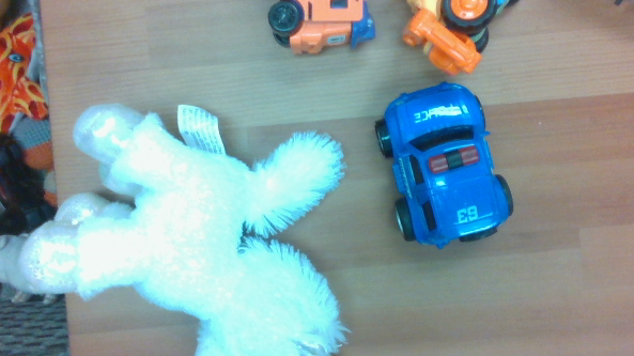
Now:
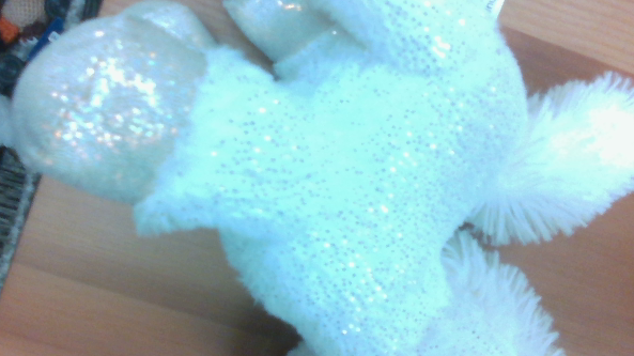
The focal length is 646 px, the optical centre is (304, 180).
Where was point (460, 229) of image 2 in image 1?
[249, 238]
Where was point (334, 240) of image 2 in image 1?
[166, 270]
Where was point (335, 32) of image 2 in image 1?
[141, 187]
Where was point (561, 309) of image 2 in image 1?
[339, 249]
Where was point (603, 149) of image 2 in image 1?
[294, 175]
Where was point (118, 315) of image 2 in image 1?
[127, 342]
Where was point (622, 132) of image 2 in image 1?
[302, 162]
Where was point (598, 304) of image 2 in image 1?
[356, 239]
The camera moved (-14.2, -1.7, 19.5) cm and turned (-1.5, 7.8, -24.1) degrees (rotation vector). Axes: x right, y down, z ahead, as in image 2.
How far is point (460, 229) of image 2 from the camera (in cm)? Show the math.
Match in image 1: (249, 238)
Lens distortion: small
With the camera's turn undone = (249, 238) rotated by (1.5, -7.8, 24.1) degrees = (146, 176)
Shift in x = 146 - 460 = -314 px
Pixels from centre = 146 - 304 = -158 px
Depth = (focal length · move right - pixels from centre · move ahead) / shift = (646 · (-14.2) - (-158) · 19.5) / (-314) = (-9173.2 - (-3081)) / (-314) = -6092.2 / (-314) = 19.4 cm
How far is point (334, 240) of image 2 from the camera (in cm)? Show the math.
Match in image 1: (166, 270)
Lens distortion: small
With the camera's turn undone = (166, 270) rotated by (1.5, -7.8, 24.1) degrees = (51, 171)
Shift in x = 51 - 334 = -283 px
Pixels from centre = 51 - 304 = -253 px
Depth = (focal length · move right - pixels from centre · move ahead) / shift = (646 · (-14.2) - (-253) · 19.5) / (-283) = (-9173.2 - (-4933.5)) / (-283) = -4239.7 / (-283) = 15.0 cm
